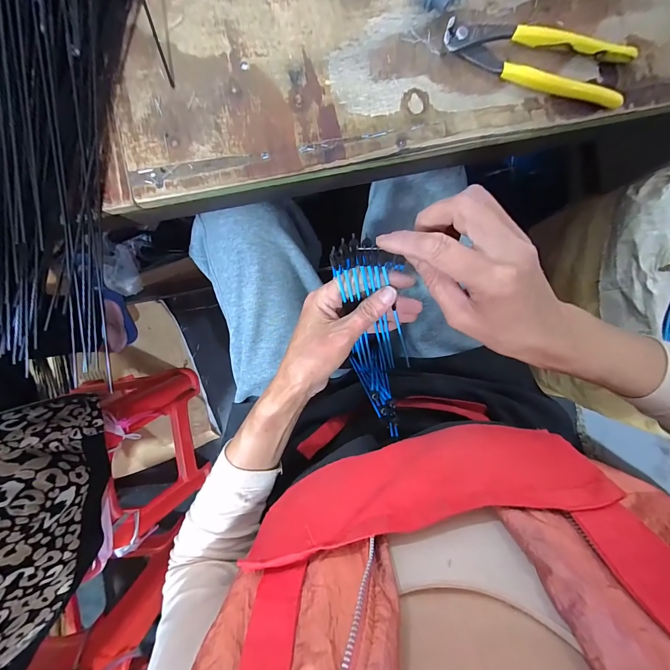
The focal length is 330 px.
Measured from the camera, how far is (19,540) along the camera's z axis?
43.9 cm

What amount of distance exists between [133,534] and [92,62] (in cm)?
84.6

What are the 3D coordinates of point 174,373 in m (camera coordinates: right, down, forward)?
(-0.510, 0.127, 1.040)

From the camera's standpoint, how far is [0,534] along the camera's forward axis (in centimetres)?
42.1

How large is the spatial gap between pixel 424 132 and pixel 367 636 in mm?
374

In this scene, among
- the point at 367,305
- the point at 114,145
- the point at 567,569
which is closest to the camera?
the point at 567,569

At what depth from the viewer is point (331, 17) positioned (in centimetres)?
31.7

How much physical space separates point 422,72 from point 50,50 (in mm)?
315

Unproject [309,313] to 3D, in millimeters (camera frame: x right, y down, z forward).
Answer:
(-23, -18, 294)

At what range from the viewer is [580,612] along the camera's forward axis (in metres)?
0.144

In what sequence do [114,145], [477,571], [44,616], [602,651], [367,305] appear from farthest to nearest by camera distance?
1. [44,616]
2. [114,145]
3. [367,305]
4. [477,571]
5. [602,651]

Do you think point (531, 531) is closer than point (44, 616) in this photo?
Yes

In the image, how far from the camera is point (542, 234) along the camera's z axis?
54.2cm

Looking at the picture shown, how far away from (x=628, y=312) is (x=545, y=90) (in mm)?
259

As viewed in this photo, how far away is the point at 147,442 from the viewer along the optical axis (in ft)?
3.474

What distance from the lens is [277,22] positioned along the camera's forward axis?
0.318 metres

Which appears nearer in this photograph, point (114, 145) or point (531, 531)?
point (531, 531)

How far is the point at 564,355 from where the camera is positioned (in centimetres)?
25.1

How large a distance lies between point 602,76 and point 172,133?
398mm

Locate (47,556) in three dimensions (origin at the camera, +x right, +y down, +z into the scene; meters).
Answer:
(-0.429, 0.332, 0.475)

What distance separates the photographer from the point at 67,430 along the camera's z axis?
539 mm

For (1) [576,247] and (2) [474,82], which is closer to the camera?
(2) [474,82]

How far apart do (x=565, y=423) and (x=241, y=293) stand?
1.477 ft
